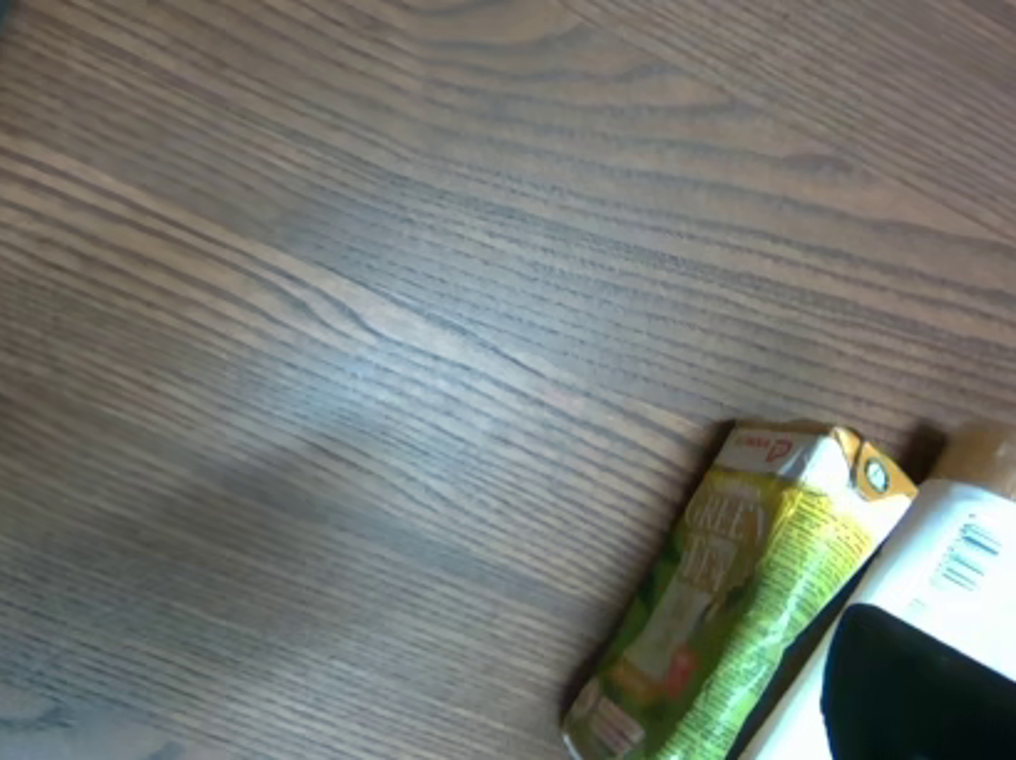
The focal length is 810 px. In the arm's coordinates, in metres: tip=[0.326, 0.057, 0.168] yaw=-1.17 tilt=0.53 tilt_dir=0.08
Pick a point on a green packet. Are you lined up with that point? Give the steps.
Green packet: pixel (801, 497)
Spot straight below the gripper: (288, 488)
Gap right in the picture ≈ 0.150 m
Gap up in the picture ≈ 0.001 m
Picture right, in the arm's axes = (cos(yaw), sin(yaw)) = (cos(-1.17), sin(-1.17)) = (0.390, -0.921)
Picture up, in the arm's axes = (-sin(yaw), cos(yaw)) = (0.921, 0.390)
Move = gap right * picture right + gap up * picture up = 0.150 * (0.390, -0.921) + 0.001 * (0.921, 0.390) = (0.059, -0.138) m
Goal = tip + move = (0.326, 0.057) + (0.059, -0.138) = (0.385, -0.081) m
Length of the move = sqrt(0.059^2 + (-0.138)^2) = 0.150 m
Lined up (within 0.02 m)? 0.150 >= 0.02, so no
